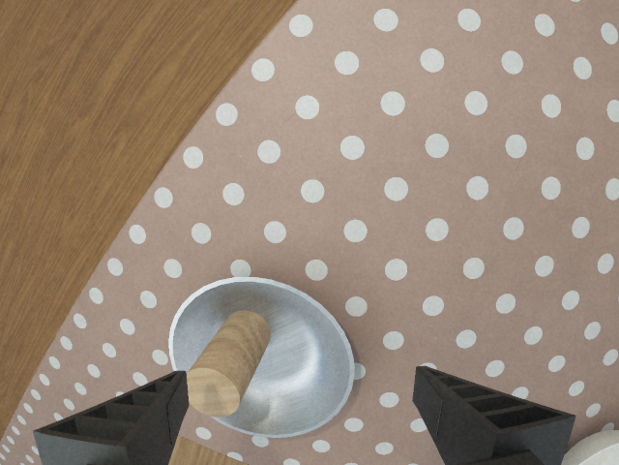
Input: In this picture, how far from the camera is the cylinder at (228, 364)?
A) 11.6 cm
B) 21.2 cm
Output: B) 21.2 cm
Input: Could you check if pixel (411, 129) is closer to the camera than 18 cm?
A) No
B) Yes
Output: A) No
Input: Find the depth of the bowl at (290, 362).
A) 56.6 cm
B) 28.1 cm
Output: B) 28.1 cm
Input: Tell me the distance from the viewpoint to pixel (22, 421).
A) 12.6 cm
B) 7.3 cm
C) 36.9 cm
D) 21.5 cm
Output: C) 36.9 cm
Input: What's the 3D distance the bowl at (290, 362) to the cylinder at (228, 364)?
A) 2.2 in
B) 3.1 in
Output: B) 3.1 in
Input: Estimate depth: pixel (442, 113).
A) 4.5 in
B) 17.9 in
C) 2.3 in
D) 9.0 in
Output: D) 9.0 in
